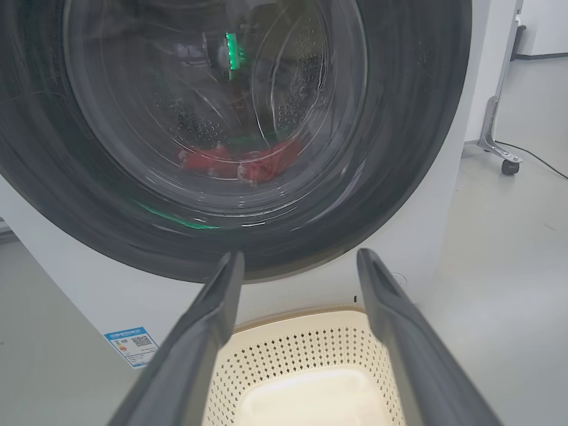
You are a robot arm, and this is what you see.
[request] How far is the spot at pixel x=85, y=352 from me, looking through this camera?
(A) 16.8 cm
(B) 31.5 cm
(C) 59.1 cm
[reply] (C)
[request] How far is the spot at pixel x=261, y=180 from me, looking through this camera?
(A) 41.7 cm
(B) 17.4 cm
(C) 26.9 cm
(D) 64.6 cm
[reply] (A)
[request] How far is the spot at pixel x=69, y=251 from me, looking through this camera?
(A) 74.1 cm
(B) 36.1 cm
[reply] (B)
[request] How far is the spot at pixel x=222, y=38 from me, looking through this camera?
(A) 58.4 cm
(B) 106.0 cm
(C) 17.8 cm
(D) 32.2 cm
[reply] (D)
